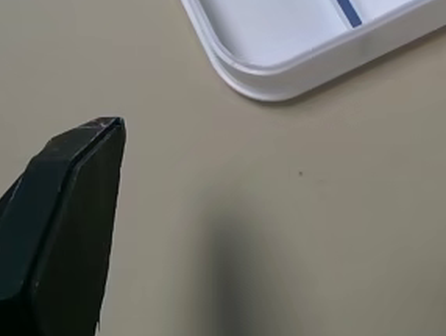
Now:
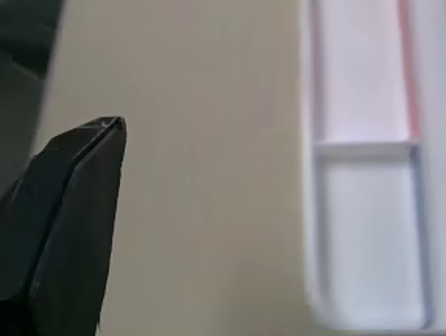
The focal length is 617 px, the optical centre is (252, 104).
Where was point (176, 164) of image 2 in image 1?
[12, 15]
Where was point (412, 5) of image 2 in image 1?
out of view
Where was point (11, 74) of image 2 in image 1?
out of view
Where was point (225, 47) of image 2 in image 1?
out of view
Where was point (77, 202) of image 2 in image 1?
on the gripper
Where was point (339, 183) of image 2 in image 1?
out of view
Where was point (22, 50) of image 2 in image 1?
out of view
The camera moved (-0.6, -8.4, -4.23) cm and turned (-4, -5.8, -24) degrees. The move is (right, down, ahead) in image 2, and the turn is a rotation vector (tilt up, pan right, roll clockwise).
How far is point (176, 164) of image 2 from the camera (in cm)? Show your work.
Match in image 1: (12, 15)
Lens distortion: small
Without the rotation = (12, 15) rotated by (4, 5.8, 24) degrees = (140, -102)
Shift in y = -102 - 164 = -266 px
Pixels from centre = -102 - 104 = -206 px
Depth = (focal length * move down - pixels from centre * move ahead) / shift = (617 * (-8.4) - (-206) * (-4.23)) / (-266) = (-5182.8 - 871.38) / (-266) = -6054.18 / (-266) = 22.8 cm
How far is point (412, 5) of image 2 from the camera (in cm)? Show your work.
Match in image 1: out of view, so can't triangulate
Depth ~ 23.6 cm
